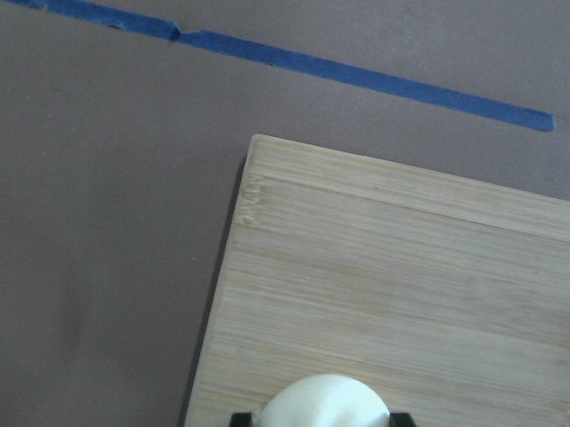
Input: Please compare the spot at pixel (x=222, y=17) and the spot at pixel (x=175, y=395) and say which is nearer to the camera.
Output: the spot at pixel (x=175, y=395)
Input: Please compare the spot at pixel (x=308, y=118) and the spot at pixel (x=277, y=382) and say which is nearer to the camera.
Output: the spot at pixel (x=277, y=382)
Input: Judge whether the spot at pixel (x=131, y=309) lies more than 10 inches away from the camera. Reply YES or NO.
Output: NO
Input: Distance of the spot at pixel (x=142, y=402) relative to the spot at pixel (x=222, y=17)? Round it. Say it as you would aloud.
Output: seven inches
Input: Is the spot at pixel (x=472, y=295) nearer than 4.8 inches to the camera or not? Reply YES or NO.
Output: NO
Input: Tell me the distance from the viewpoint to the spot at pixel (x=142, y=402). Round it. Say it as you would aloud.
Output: seven inches
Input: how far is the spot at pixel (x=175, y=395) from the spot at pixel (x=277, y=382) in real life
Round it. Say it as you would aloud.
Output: two inches
